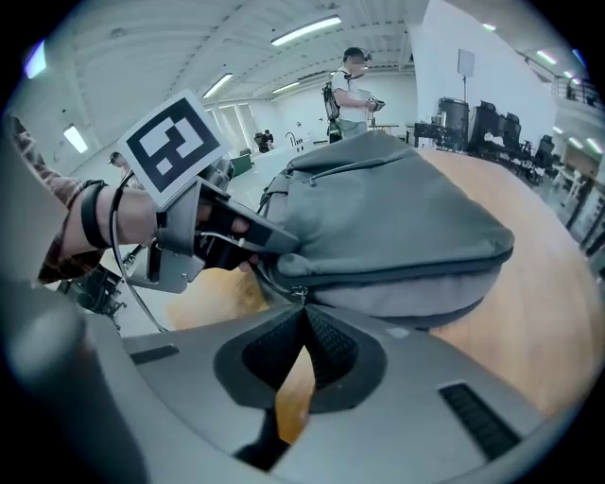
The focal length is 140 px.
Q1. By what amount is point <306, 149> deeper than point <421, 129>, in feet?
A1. Close to 7.4 feet.

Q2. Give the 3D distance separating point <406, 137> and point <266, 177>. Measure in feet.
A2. ~9.3 feet

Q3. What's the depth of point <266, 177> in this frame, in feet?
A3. Close to 9.8 feet.

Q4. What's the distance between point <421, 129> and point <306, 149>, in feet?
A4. It's about 9.0 feet.

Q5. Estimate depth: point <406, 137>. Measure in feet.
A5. The camera is 5.9 feet from point <406, 137>.

